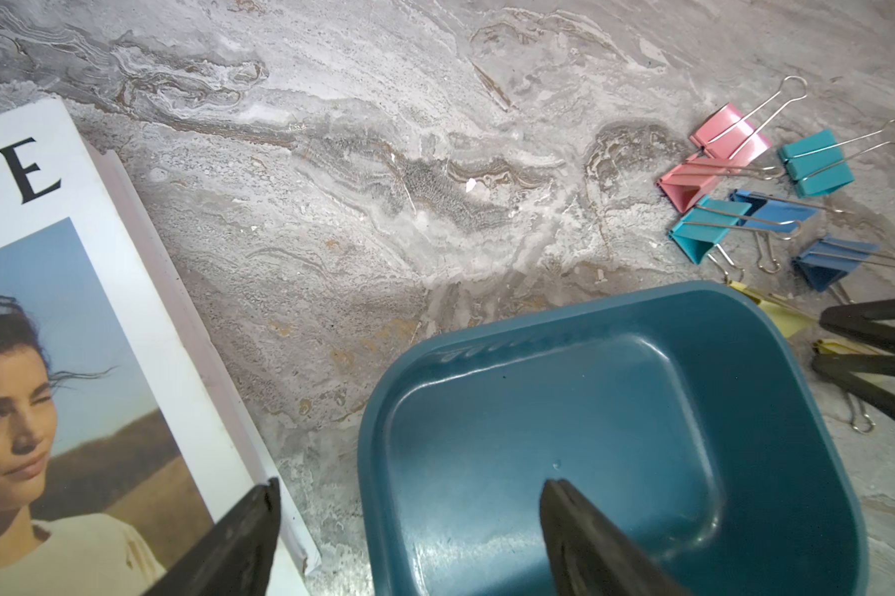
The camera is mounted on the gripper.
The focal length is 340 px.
Question: Could you estimate how far the magazine @ (x=18, y=307) is from the fingertips of the gripper?
(A) 7.4 inches
(B) 11.9 inches
Answer: A

